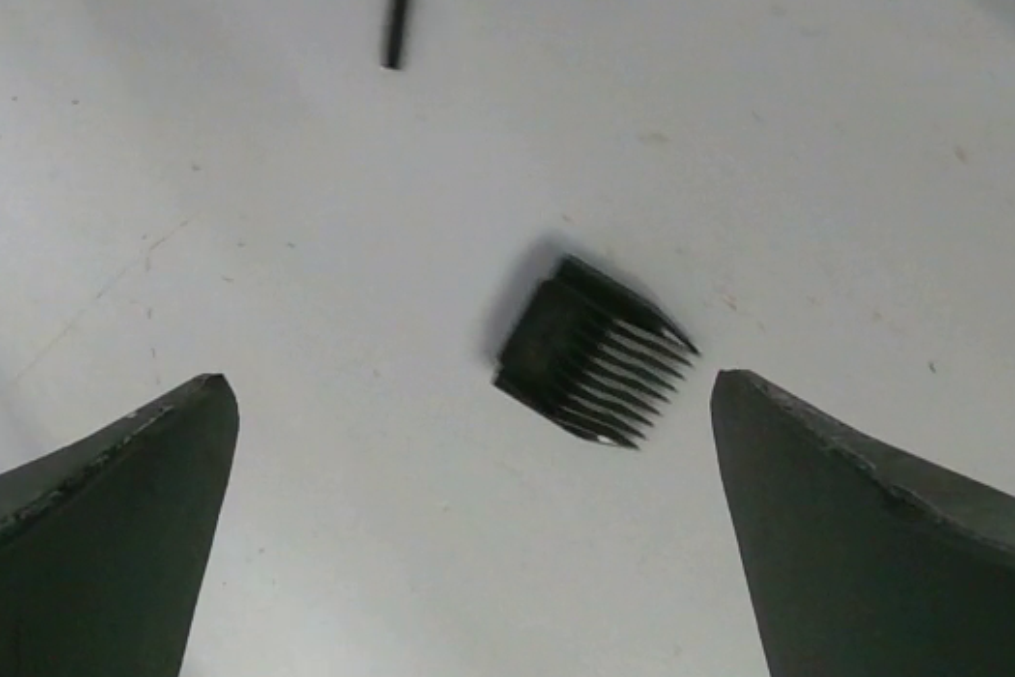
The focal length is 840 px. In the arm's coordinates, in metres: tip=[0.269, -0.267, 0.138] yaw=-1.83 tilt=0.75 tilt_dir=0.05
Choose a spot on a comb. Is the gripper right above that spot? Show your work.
Comb: pixel (596, 354)
Spot straight below the gripper: (575, 294)
Error right in the picture ≈ 0.006 m
Error up in the picture ≈ -0.019 m
Picture right, in the arm's axes = (cos(yaw), sin(yaw)) = (cos(-1.83), sin(-1.83)) = (-0.256, -0.967)
Picture up, in the arm's axes = (-sin(yaw), cos(yaw)) = (0.967, -0.256)
Move = error right × picture right + error up × picture up = 0.006 × (-0.256, -0.967) + (-0.019) × (0.967, -0.256) = (-0.020, -0.001) m
Target = tip + move = (0.269, -0.267) + (-0.020, -0.001) = (0.249, -0.268) m
Distance to move = √((-0.020)² + (-0.001)²) = 0.02002 m
Lined up (within 0.02 m)? 0.02002 ≥ 0.02, so no
